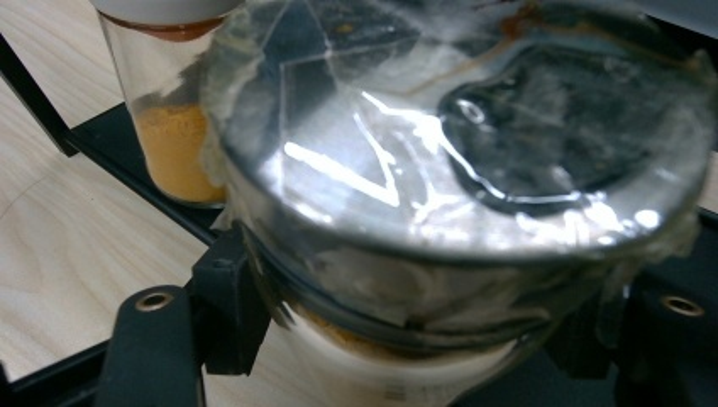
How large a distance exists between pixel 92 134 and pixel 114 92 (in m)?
0.058

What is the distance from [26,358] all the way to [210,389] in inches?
3.12

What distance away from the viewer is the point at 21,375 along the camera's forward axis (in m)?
0.151

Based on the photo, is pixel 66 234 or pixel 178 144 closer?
pixel 178 144

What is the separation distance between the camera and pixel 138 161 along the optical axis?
212mm

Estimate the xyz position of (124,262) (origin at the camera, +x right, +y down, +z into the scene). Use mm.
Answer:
(-119, 29, 186)

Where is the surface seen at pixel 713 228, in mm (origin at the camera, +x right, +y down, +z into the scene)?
(202, 13, 208)

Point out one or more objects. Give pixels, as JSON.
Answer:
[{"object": "shiny metal lid", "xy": [458, 138]}]

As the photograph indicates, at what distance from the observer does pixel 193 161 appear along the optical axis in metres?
0.169

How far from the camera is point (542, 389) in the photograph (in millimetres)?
156

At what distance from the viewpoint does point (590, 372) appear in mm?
72

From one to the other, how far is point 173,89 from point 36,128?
0.160 metres

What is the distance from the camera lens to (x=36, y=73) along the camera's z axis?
26.7 centimetres

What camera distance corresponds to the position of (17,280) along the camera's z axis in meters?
0.174

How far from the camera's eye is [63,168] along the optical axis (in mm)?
217

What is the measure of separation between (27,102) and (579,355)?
0.865 feet

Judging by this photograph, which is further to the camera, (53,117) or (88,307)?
(53,117)

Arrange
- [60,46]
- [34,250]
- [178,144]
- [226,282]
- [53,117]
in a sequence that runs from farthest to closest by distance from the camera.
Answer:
[60,46] > [53,117] > [34,250] > [178,144] > [226,282]
